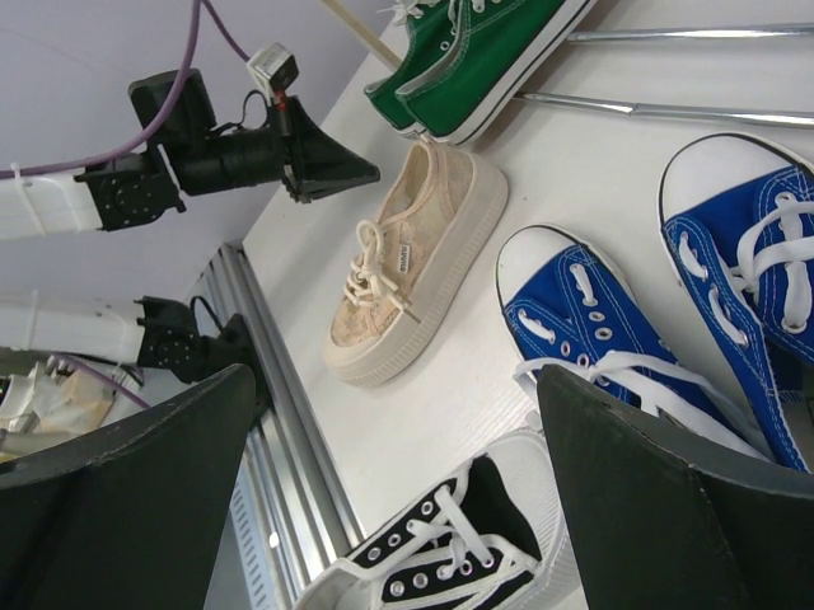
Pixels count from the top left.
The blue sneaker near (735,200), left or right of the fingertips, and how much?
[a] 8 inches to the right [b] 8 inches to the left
[a]
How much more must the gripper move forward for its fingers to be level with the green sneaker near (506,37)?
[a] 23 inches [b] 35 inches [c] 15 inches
[c]
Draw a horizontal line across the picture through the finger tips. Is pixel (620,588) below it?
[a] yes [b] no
[a]
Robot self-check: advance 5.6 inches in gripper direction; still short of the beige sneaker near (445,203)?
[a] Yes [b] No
[a]
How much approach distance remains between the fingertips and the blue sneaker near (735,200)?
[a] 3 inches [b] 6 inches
[b]
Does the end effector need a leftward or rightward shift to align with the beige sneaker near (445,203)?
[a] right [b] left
[a]
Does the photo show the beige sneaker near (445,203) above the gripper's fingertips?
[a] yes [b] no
[a]
